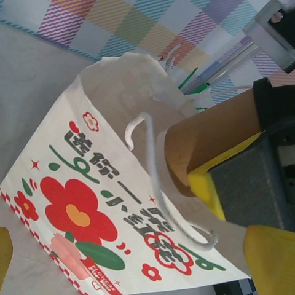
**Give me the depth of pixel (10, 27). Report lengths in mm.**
517 mm

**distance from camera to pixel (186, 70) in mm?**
871 mm

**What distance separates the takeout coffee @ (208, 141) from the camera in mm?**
182 mm

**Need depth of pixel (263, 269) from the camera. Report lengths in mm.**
85 mm

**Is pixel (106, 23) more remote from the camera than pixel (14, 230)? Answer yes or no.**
Yes

